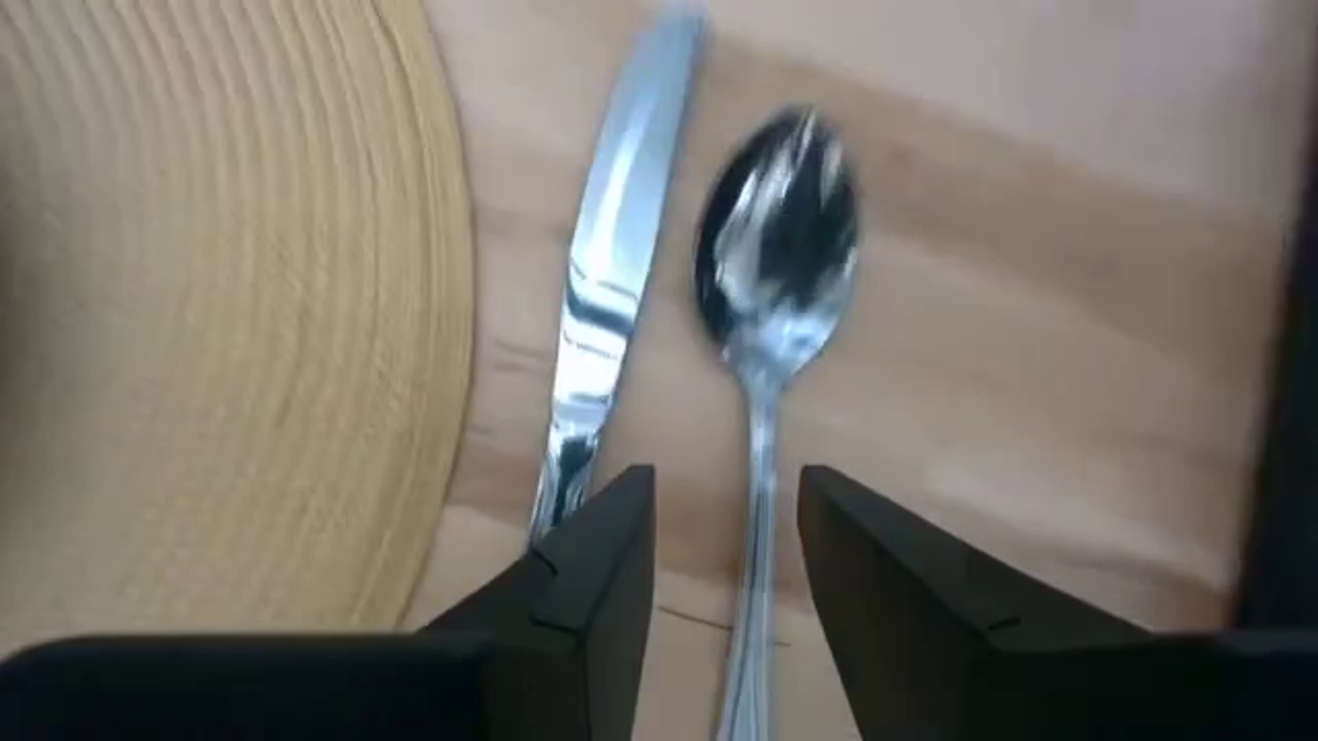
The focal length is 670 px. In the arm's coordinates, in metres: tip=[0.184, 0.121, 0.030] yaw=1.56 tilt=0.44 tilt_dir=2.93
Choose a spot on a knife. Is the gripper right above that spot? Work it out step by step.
Knife: pixel (610, 289)
Spot straight below the gripper: (691, 470)
Error right in the picture ≈ -0.018 m
Error up in the picture ≈ 0.042 m
Picture right, in the arm's axes = (cos(yaw), sin(yaw)) = (cos(1.56), sin(1.56)) = (0.011, 1.000)
Picture up, in the arm's axes = (-sin(yaw), cos(yaw)) = (-1.000, 0.011)
Move = error right × picture right + error up × picture up = -0.018 × (0.011, 1.000) + 0.042 × (-1.000, 0.011) = (-0.042, -0.018) m
Goal = tip + move = (0.184, 0.121) + (-0.042, -0.018) = (0.142, 0.103) m
Distance to move = √((-0.042)² + (-0.018)²) = 0.046 m
Lined up (within 0.02 m)? 0.046 ≥ 0.02, so no
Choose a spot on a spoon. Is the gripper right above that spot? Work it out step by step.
Spoon: pixel (779, 206)
Spot straight below the gripper: (691, 470)
Error right in the picture ≈ 0.019 m
Error up in the picture ≈ 0.060 m
Picture right, in the arm's axes = (cos(yaw), sin(yaw)) = (cos(1.56), sin(1.56)) = (0.011, 1.000)
Picture up, in the arm's axes = (-sin(yaw), cos(yaw)) = (-1.000, 0.011)
Move = error right × picture right + error up × picture up = 0.019 × (0.011, 1.000) + 0.060 × (-1.000, 0.011) = (-0.060, 0.020) m
Goal = tip + move = (0.184, 0.121) + (-0.060, 0.020) = (0.124, 0.141) m
Distance to move = √((-0.060)² + 0.020²) = 0.063 m
Lined up (within 0.02 m)? 0.063 ≥ 0.02, so no
